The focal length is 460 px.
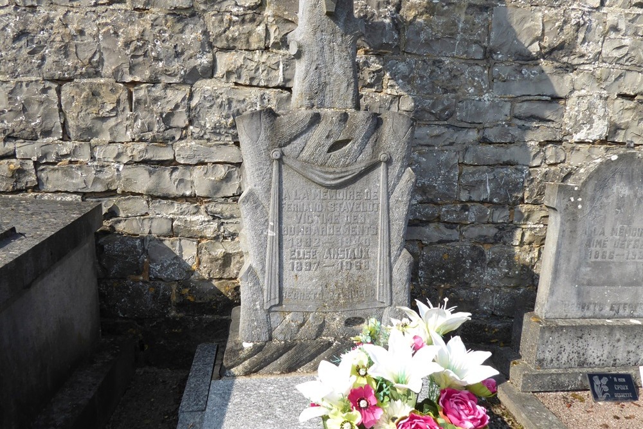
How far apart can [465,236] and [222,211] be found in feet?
6.15

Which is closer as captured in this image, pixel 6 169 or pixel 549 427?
pixel 549 427

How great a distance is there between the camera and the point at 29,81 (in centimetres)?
309

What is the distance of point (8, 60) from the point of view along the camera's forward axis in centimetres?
307

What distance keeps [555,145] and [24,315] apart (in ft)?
12.0

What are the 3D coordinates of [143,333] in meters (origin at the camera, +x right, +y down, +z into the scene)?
(-1.32, 0.88, 3.43)

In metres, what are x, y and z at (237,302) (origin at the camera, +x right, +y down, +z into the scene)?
(-0.63, 0.66, 3.47)

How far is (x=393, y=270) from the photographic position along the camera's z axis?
8.68 feet

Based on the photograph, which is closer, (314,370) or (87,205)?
(314,370)

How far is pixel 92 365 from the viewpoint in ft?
9.32

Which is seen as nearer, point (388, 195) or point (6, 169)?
point (388, 195)

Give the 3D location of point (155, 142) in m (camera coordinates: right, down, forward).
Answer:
(-1.16, -0.50, 3.24)

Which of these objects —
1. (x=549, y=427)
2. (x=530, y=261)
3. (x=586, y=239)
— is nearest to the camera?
(x=549, y=427)

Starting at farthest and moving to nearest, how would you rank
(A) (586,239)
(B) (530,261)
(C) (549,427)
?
(B) (530,261) > (A) (586,239) > (C) (549,427)

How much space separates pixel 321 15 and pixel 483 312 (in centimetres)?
258

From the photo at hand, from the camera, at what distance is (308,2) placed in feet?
8.13

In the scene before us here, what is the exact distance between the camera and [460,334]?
3.69 m

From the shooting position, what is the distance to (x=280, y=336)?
101 inches

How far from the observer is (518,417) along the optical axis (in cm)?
259

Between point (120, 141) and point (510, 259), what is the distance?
306 centimetres

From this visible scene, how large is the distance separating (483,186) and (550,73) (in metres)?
0.96

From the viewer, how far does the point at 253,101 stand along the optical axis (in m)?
3.26

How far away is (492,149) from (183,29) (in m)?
2.39
